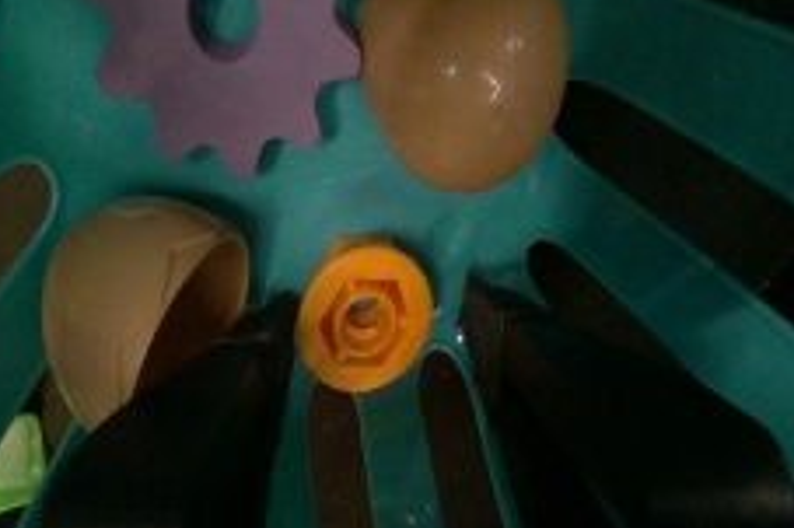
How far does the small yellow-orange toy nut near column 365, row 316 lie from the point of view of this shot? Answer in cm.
14.0cm
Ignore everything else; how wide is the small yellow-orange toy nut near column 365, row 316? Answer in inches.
1.2in
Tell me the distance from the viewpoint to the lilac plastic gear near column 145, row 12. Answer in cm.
10.2cm
